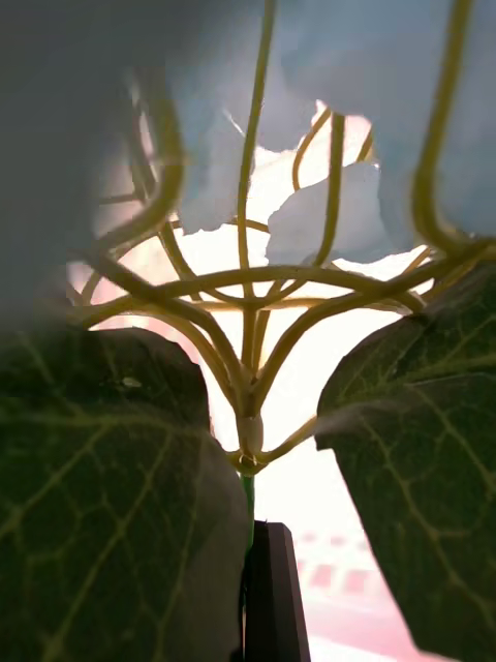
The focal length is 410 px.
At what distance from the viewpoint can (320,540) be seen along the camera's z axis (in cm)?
37.3

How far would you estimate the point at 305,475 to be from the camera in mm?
371

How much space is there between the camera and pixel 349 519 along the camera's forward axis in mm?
353

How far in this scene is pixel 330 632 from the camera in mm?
393
